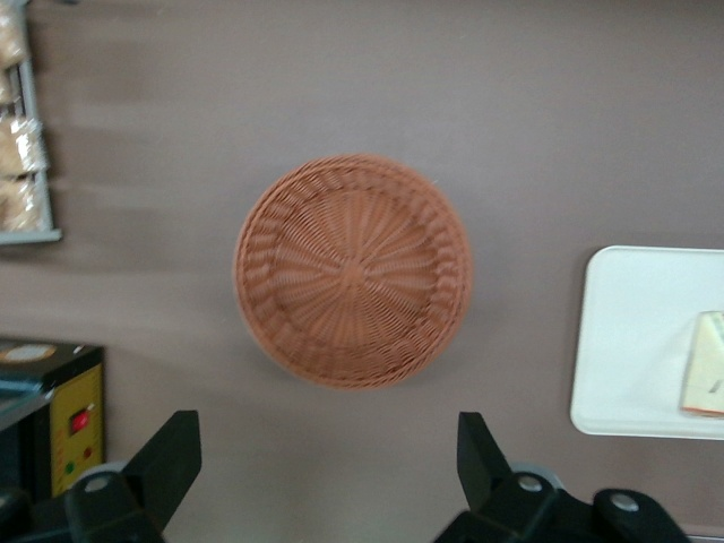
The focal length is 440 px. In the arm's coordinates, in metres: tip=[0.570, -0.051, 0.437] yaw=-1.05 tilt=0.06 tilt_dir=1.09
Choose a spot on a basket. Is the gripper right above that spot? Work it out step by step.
Basket: at (353, 273)
Spot straight below the gripper: (364, 280)
Gap right in the image ≈ -0.014 m
Gap up in the image ≈ 0.009 m
Image right, in the arm's axes = (cos(yaw), sin(yaw)) = (cos(-1.05), sin(-1.05)) = (0.498, -0.867)
Image up, in the arm's axes = (-sin(yaw), cos(yaw)) = (0.867, 0.498)
Move = gap right × image right + gap up × image up = -0.014 × (0.498, -0.867) + 0.009 × (0.867, 0.498) = (0.001, 0.017) m
Goal = tip + move = (0.570, -0.051) + (0.001, 0.017) = (0.571, -0.034) m
Length of the move = √(0.001² + 0.017²) = 0.017 m
Lined up (within 0.02 m)? 0.017 < 0.02, so yes
